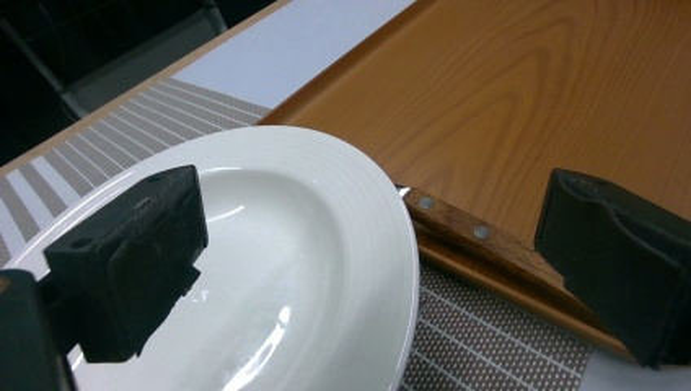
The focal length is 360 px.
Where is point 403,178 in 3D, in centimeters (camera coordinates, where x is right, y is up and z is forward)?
(3.3, 1.0, 20.1)

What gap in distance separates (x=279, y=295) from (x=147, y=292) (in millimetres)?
101

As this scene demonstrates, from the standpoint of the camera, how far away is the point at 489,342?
13.4cm

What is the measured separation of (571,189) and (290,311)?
12.2 centimetres

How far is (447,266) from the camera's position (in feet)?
0.495

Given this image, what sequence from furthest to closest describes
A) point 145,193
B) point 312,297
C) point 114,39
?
point 114,39 → point 312,297 → point 145,193

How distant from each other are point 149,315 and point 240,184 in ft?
0.466

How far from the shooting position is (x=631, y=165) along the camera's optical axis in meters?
0.170

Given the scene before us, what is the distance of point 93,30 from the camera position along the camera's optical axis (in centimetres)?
156.9

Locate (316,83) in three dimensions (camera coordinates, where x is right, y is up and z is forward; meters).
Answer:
(-0.024, 0.092, 0.290)

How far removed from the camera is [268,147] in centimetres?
20.5

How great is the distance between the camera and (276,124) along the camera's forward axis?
0.270 metres

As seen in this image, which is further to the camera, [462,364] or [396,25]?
[396,25]

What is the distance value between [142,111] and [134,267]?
36.2 cm

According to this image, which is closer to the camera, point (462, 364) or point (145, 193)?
point (145, 193)

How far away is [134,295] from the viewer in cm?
6.4

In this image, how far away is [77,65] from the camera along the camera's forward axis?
57.54 inches
